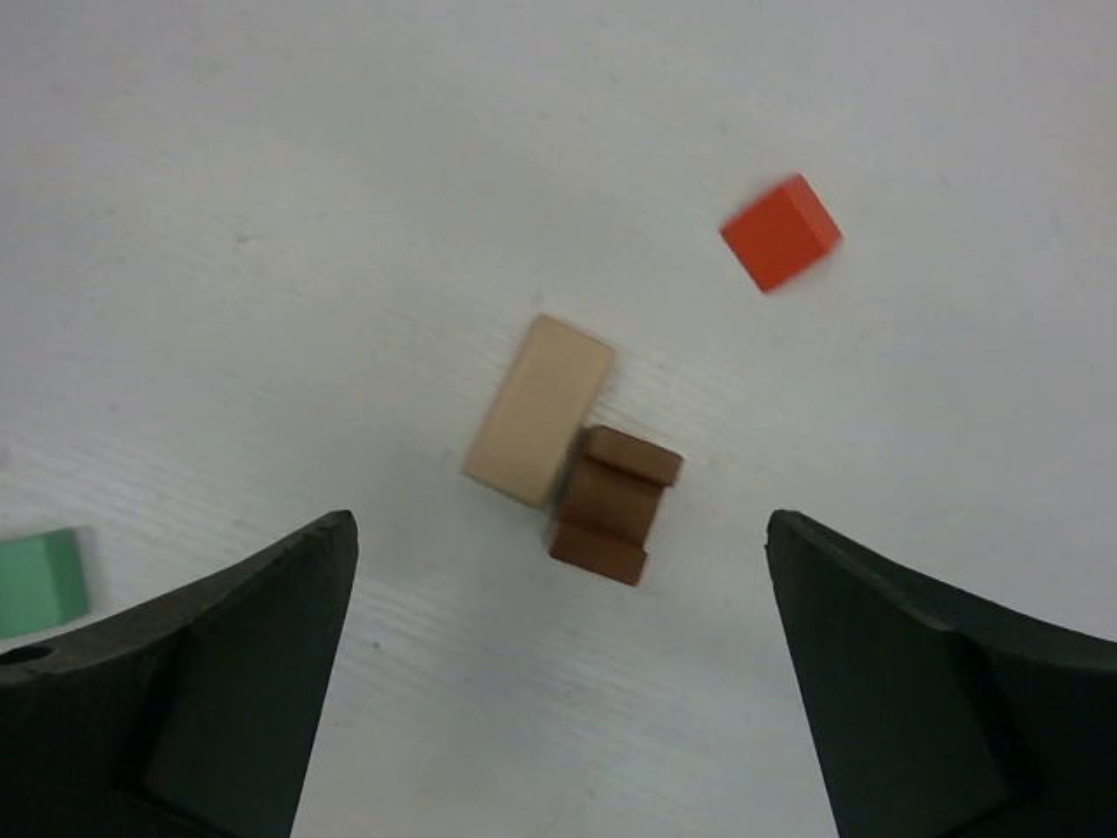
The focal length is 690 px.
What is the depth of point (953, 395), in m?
0.248
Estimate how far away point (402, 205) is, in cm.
23.1
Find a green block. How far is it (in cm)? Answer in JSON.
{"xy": [39, 580], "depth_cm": 21.0}
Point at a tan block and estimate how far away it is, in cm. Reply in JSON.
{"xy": [540, 407], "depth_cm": 22.2}
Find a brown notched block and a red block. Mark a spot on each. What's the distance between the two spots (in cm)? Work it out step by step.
Brown notched block: pixel (613, 505), depth ~ 21.8 cm
Red block: pixel (781, 231), depth ~ 23.3 cm
Difference across the image ~ 10.8 cm
Depth difference = 23.3 - 21.8 = 1.5 cm
Straight-line distance = sqrt(difference across the image**2 + depth difference**2) = sqrt(10.8**2 + 1.5**2) = 10.9 cm
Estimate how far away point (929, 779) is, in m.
0.085
